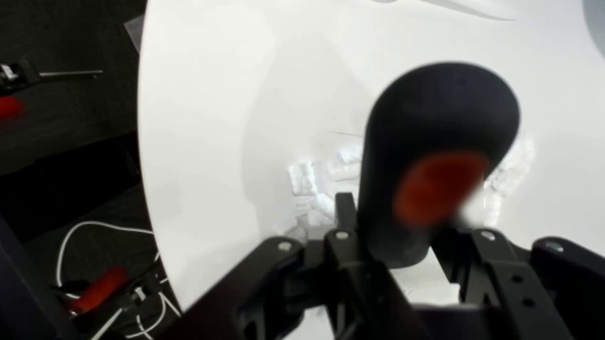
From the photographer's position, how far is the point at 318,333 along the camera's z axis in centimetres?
37.5

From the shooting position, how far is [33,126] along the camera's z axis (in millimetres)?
1131

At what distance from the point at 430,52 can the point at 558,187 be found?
0.169m

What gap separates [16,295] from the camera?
0.283 meters

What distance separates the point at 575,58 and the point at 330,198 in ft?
0.778

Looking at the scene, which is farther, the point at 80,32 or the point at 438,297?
the point at 80,32

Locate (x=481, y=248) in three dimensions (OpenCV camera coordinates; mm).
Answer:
(54, 24, 115)

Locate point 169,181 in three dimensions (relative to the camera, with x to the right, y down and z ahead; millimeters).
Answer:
(-117, 10, 348)

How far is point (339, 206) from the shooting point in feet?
0.502

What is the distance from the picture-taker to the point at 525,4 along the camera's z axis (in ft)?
1.020

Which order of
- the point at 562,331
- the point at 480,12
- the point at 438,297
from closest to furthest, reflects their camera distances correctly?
the point at 562,331 < the point at 480,12 < the point at 438,297

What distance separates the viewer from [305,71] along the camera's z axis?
32.8cm

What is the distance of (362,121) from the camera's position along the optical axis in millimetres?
333

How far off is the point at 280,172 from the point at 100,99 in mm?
955

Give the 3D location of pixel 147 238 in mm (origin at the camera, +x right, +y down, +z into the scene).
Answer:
(-464, 208, 1188)

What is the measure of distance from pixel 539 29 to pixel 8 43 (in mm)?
1277

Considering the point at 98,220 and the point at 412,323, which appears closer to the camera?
the point at 412,323

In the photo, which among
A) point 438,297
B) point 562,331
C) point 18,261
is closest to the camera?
point 562,331

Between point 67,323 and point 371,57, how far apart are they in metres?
0.316

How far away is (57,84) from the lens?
110.6 centimetres

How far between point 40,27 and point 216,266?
1058 mm

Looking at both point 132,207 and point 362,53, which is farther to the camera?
point 132,207

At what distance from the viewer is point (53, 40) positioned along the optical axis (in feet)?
3.554
